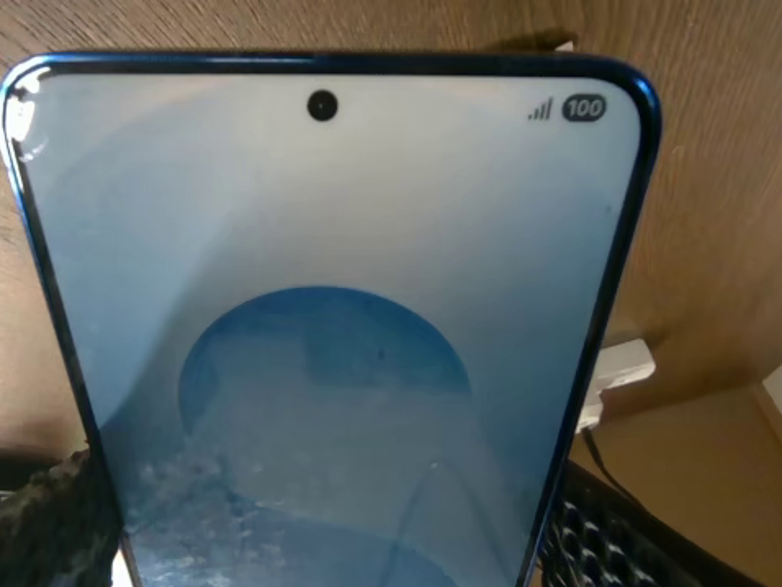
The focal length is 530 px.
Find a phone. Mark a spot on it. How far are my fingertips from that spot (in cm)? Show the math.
Where the fingertips would meet: pixel (333, 483), depth ≈ 9.5 cm
Phone: pixel (331, 226), depth ≈ 6.5 cm
Ahead = object depth − fingertip depth = 6.5 − 9.5 = -3.0 cm
Right of the fingertips ≈ 0.0 cm
Down from the fingertips ≈ -4.2 cm
Total distance = √(ahead² + right² + down²) = √((-3.0)² + 0.0² + (-4.2)²) = 5.2 cm
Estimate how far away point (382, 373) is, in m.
0.076
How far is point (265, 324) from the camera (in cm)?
7.3
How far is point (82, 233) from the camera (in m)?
0.067
